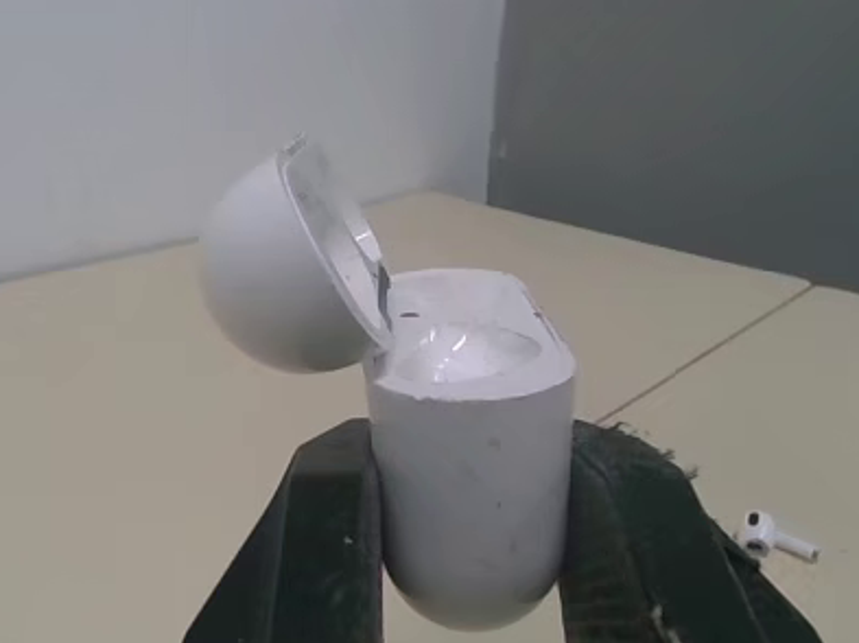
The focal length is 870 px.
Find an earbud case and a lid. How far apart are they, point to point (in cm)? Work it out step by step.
Earbud case: at (468, 456), depth: about 7.6 cm
Lid: at (276, 259), depth: about 7.5 cm
Offset in the image plane: about 2.4 cm
Depth offset = 7.6 - 7.5 = 0.1 cm
Straight-line distance = sqrt(offset in the image plane^2 + depth offset^2) = sqrt(2.4^2 + 0.1^2) = 2.4 cm
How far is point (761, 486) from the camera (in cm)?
37.4
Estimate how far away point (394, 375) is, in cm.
7.9
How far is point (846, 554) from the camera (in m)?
0.331
